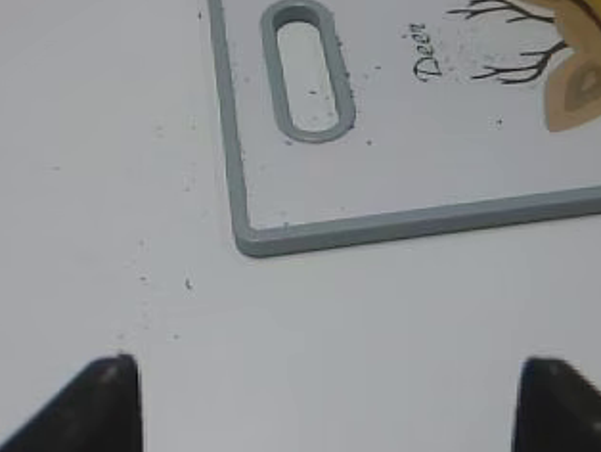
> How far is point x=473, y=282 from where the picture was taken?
Point x=473, y=282 sits about 416 mm away.
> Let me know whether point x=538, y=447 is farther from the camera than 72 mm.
Yes.
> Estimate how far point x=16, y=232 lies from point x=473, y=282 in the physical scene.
I'd say 211 mm.
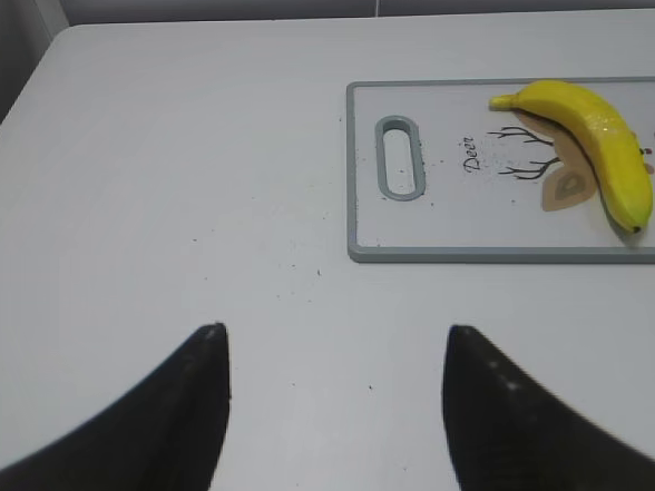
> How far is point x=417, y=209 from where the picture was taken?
Point x=417, y=209 sits about 453 mm away.
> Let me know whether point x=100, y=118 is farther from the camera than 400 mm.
Yes.
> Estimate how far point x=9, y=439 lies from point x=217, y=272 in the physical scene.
I'd say 170 mm.
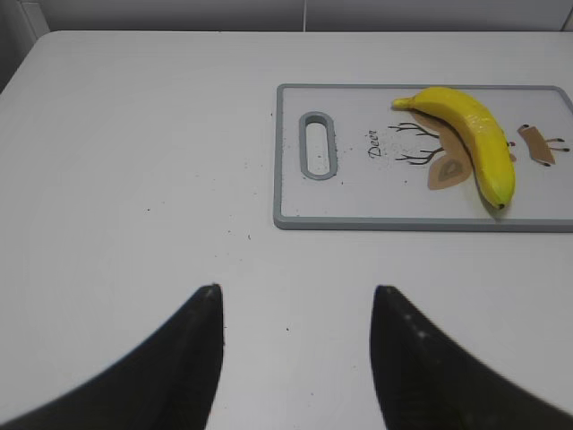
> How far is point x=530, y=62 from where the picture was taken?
Point x=530, y=62 sits about 614 mm away.
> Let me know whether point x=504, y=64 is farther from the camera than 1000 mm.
No.
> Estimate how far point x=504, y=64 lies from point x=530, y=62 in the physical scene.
I'd say 38 mm.
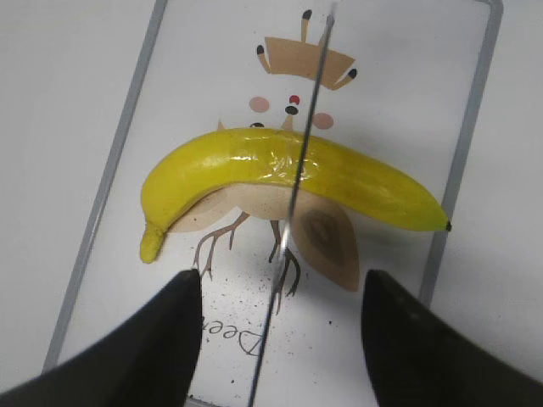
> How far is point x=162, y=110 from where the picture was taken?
Point x=162, y=110 sits about 281 mm away.
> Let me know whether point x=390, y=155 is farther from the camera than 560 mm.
No.
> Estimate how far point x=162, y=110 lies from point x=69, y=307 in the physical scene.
I'd say 143 mm.
